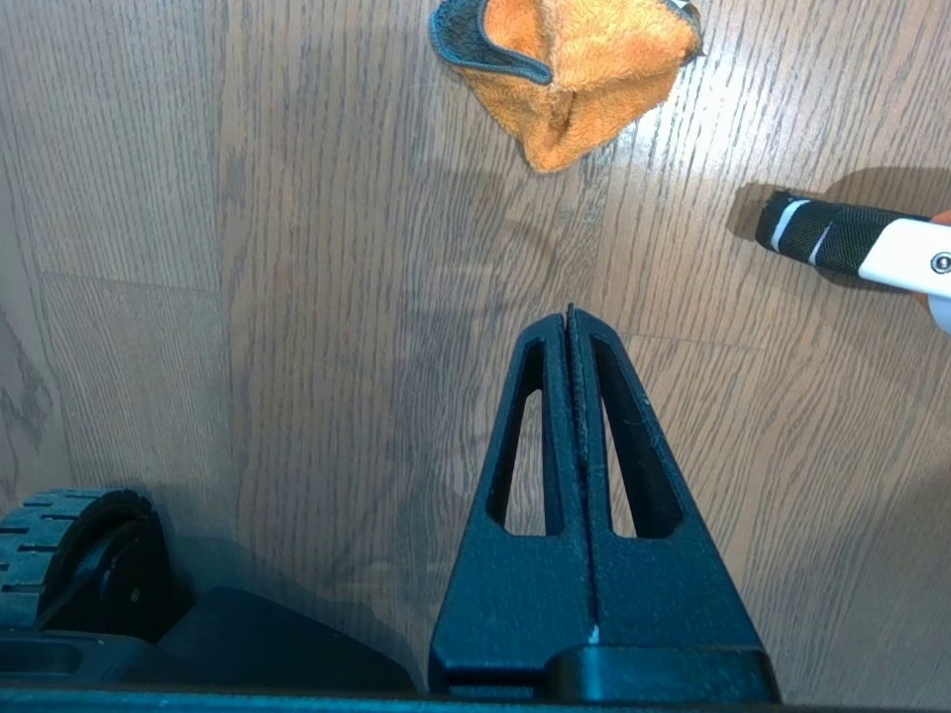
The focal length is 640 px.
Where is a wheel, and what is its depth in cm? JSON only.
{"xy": [43, 541], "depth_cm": 40.1}
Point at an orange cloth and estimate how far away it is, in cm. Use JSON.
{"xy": [611, 46], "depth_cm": 31.5}
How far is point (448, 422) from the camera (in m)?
0.467
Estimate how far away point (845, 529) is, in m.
0.495
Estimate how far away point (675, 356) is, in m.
0.445
